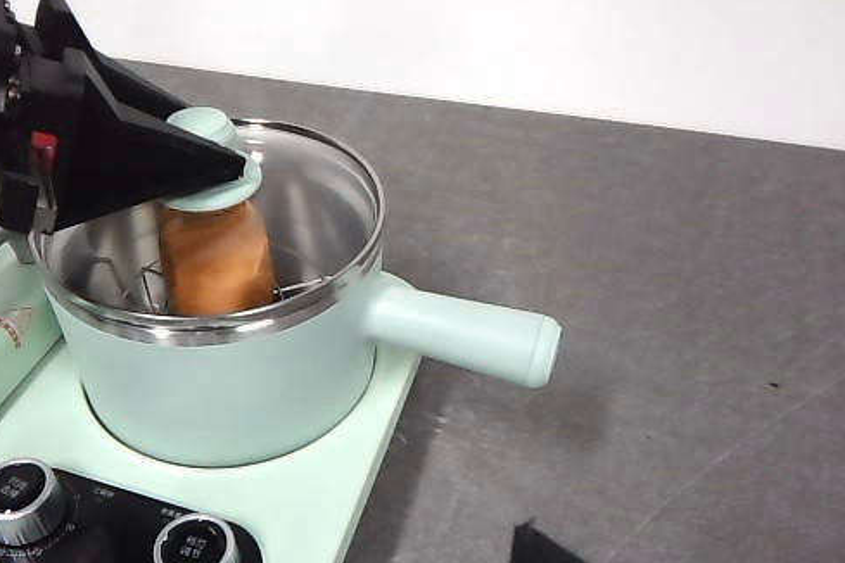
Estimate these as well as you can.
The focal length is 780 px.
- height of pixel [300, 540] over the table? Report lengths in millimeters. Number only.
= 55
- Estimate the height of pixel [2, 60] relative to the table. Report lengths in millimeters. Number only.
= 235
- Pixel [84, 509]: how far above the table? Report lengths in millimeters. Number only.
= 56
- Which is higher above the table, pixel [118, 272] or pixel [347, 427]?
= pixel [118, 272]
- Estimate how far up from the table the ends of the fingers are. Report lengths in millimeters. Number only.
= 237
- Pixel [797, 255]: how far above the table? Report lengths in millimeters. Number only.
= 0
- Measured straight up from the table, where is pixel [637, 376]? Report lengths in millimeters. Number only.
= 0
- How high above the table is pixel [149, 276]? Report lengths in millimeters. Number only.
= 92
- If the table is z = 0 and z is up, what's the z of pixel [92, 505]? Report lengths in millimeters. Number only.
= 56
